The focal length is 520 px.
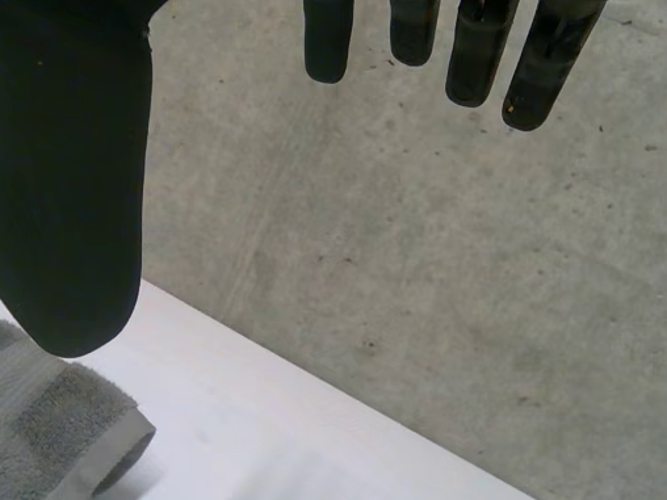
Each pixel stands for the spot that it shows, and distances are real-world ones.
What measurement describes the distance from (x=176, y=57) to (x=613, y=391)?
0.733m

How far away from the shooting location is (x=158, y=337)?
65.0 cm

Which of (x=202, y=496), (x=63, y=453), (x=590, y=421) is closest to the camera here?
(x=63, y=453)

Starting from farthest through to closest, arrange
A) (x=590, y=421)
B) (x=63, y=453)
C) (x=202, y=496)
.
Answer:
(x=590, y=421) > (x=202, y=496) > (x=63, y=453)

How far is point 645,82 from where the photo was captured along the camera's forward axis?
59.8 cm

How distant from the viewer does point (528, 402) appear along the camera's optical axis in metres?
0.667

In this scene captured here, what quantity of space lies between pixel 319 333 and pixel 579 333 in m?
0.330

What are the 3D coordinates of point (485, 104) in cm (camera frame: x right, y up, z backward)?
(18.7, 18.1, -64.4)

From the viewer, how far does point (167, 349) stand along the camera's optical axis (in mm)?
636

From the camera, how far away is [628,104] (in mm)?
606

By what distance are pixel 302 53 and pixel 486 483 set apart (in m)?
0.608

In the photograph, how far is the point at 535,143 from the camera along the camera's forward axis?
634 mm

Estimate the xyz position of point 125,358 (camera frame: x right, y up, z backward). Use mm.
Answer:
(-240, -125, -588)

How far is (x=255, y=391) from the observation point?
63.2 centimetres

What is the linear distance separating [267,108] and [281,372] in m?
0.362

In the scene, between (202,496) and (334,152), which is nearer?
(202,496)

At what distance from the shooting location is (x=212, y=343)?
69.0cm

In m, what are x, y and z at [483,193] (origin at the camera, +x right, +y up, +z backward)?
(0.188, 0.071, -0.655)

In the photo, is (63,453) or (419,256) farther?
(419,256)

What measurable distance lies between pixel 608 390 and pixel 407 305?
0.261 m

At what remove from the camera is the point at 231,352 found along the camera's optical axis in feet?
2.262

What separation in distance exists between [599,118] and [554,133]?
0.051m
